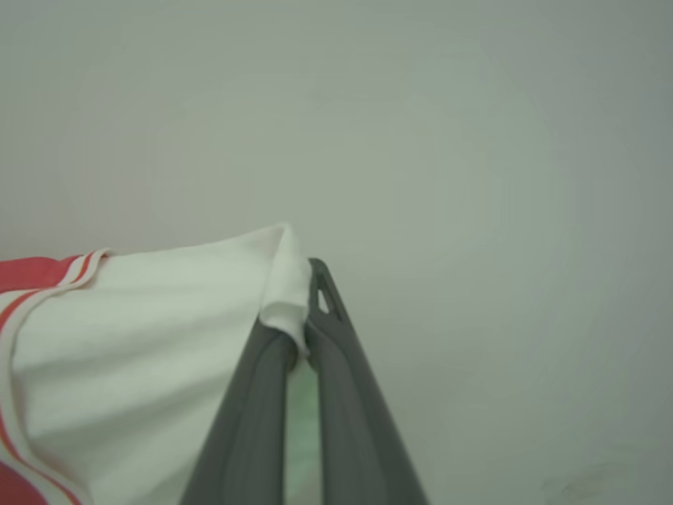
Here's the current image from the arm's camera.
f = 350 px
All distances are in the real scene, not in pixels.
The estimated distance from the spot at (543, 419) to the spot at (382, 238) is 23.9 cm.
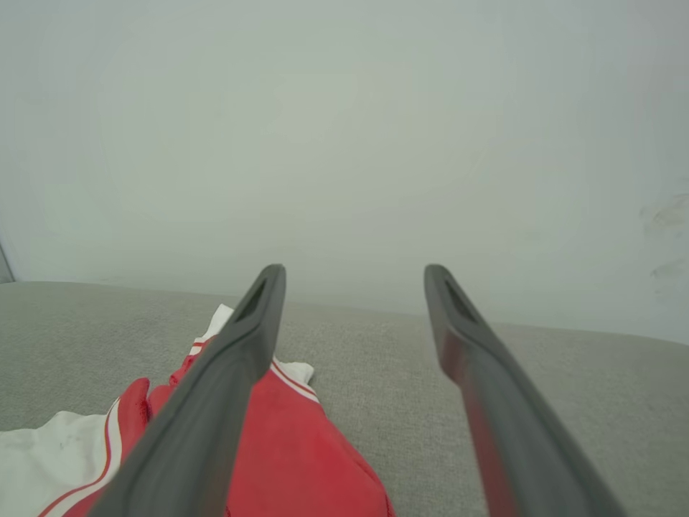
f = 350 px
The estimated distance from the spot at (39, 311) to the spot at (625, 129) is 85.5 cm.
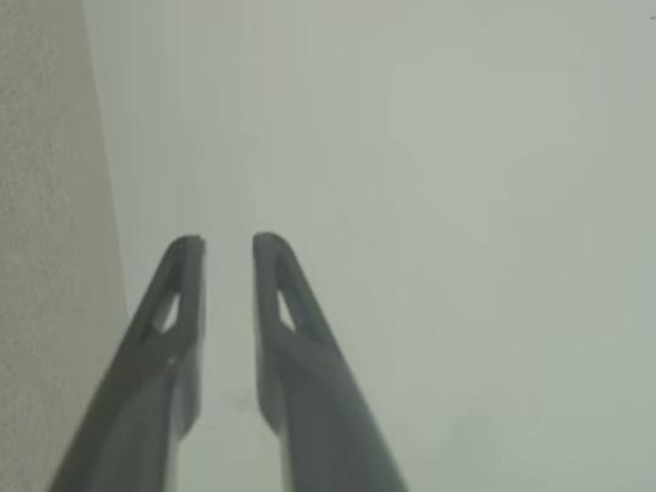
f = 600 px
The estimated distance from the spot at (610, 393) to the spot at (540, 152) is 43.1 cm.
